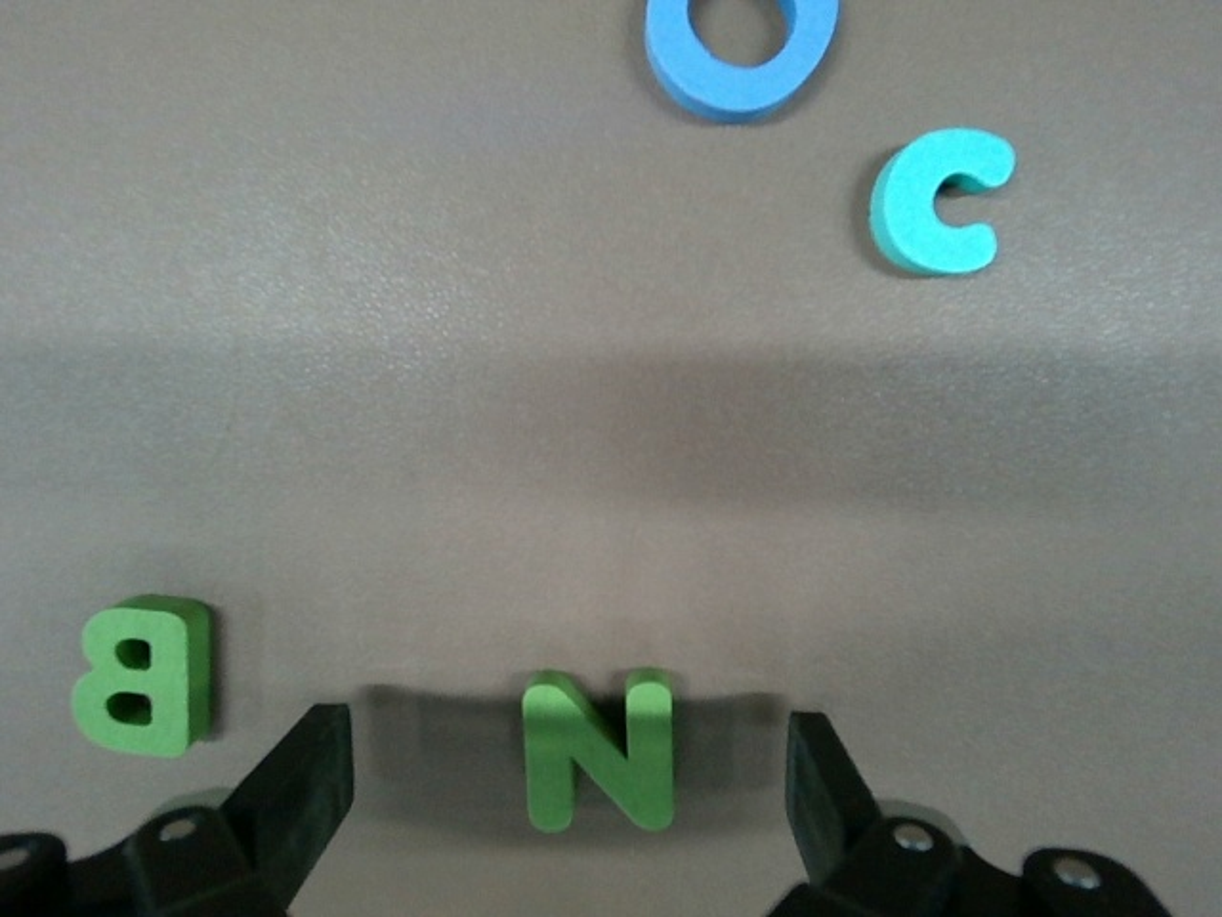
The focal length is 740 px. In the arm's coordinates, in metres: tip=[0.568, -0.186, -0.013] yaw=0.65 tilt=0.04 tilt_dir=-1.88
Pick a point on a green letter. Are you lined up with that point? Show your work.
Green letter: pixel (566, 734)
Spot straight below the gripper: (570, 746)
Offset right in the image ≈ 0.001 m
Offset up in the image ≈ 0.012 m
Image right, in the arm's axes = (cos(yaw), sin(yaw)) = (cos(0.65), sin(0.65)) = (0.796, 0.605)
Image up, in the arm's axes = (-sin(yaw), cos(yaw)) = (-0.605, 0.796)
Move = offset right × image right + offset up × image up = 0.001 × (0.796, 0.605) + 0.012 × (-0.605, 0.796) = (-0.006, 0.010) m
Target = tip + move = (0.568, -0.186) + (-0.006, 0.010) = (0.562, -0.176) m
Length of the move = √((-0.006)² + 0.010²) = 0.012 m
Lined up (within 0.02 m)? 0.012 < 0.02, so yes
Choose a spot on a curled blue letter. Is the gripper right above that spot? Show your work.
Curled blue letter: pixel (974, 161)
Spot straight below the gripper: (570, 746)
Offset right in the image ≈ 0.076 m
Offset up in the image ≈ 0.118 m
Image right, in the arm's axes = (cos(yaw), sin(yaw)) = (cos(0.65), sin(0.65)) = (0.796, 0.605)
Image up, in the arm's axes = (-sin(yaw), cos(yaw)) = (-0.605, 0.796)
Move = offset right × image right + offset up × image up = 0.076 × (0.796, 0.605) + 0.118 × (-0.605, 0.796) = (-0.011, 0.140) m
Target = tip + move = (0.568, -0.186) + (-0.011, 0.140) = (0.557, -0.046) m
Length of the move = √((-0.011)² + 0.140²) = 0.140 m
Lined up (within 0.02 m)? 0.140 ≥ 0.02, so no
